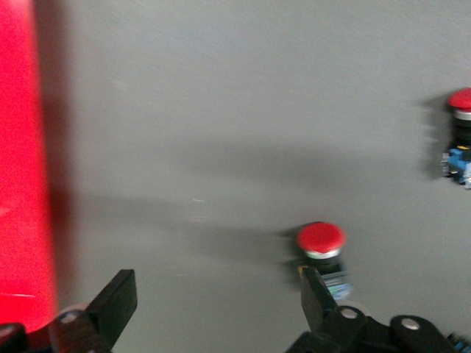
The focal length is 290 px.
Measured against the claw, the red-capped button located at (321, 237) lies right.
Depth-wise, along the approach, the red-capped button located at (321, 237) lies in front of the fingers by 10.1 centimetres.
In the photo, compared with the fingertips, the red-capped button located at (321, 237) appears higher.
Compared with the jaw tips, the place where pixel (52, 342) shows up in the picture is lower.
